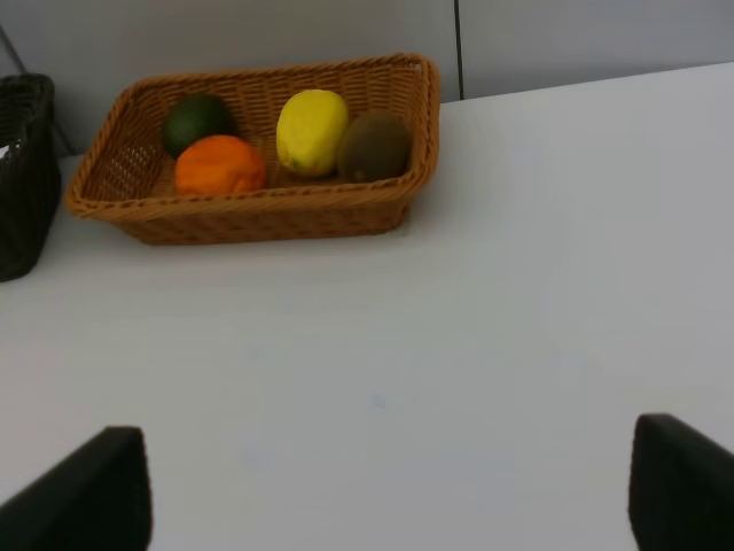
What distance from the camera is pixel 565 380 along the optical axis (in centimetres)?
43.7

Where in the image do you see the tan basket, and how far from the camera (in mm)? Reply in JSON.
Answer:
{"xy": [264, 212], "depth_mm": 499}

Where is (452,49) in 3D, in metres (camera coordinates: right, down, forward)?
(0.076, -0.209, 0.646)

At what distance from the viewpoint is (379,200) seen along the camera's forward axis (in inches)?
19.07

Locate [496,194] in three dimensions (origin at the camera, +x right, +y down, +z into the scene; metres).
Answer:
(0.101, -0.066, 0.563)

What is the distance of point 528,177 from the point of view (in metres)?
0.572

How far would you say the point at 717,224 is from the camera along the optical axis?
0.511 metres

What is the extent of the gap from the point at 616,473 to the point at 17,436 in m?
0.373

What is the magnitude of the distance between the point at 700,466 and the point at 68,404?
0.450 m

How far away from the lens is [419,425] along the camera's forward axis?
0.429 meters

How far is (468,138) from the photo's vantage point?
617mm

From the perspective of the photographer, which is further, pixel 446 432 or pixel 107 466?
pixel 446 432

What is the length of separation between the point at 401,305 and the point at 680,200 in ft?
0.752

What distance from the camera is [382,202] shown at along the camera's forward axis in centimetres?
48.8

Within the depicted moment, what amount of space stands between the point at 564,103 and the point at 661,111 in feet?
0.264

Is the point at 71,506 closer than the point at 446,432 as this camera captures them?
Yes

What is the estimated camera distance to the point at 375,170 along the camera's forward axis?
537mm
